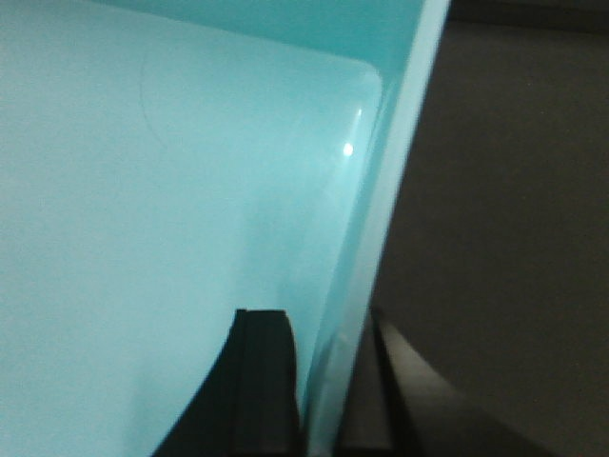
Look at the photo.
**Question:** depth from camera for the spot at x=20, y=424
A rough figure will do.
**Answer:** 7 in.

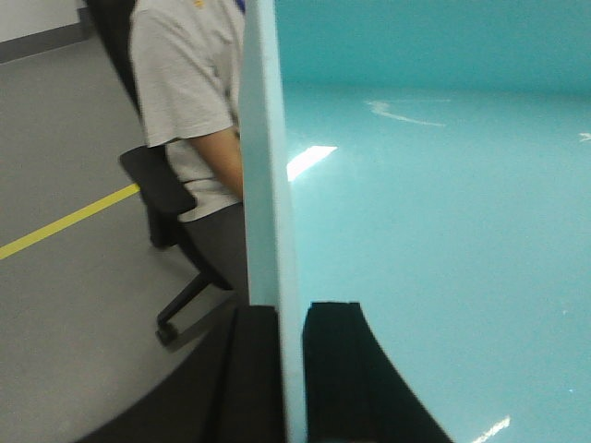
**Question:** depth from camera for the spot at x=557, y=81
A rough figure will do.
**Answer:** 11 in.

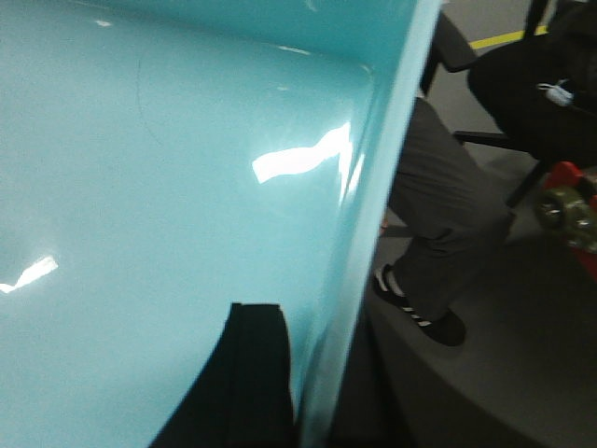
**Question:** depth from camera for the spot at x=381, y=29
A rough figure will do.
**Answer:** 6 in.

